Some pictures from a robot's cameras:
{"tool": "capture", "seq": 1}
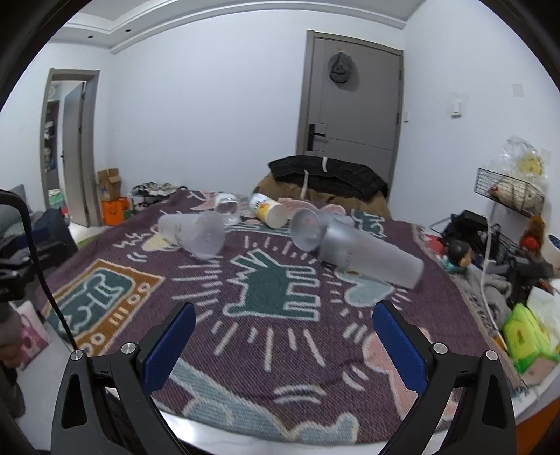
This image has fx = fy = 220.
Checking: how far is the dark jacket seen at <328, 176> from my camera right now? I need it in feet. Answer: approx. 2.7ft
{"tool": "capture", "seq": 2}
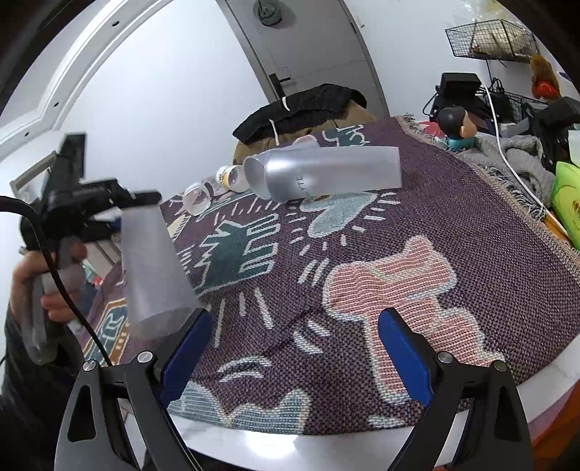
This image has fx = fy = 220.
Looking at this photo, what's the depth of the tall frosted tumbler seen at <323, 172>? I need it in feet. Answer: approx. 1.0ft
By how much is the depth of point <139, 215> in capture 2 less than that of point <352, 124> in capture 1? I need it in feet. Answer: 4.5ft
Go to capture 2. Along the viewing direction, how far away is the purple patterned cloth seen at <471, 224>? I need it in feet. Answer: approx. 0.6ft
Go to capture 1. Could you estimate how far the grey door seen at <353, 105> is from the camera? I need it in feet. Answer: approx. 4.9ft
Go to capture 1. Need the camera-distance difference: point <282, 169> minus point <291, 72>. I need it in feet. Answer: approx. -1.9ft
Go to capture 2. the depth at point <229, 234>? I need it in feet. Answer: approx. 1.2ft
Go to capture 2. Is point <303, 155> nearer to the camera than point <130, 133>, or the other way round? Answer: point <303, 155>
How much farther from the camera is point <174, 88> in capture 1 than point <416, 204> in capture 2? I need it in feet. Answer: 4.3ft
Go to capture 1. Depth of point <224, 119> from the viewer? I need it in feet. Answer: approx. 5.5ft
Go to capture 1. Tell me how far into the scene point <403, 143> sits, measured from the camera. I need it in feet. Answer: approx. 4.9ft
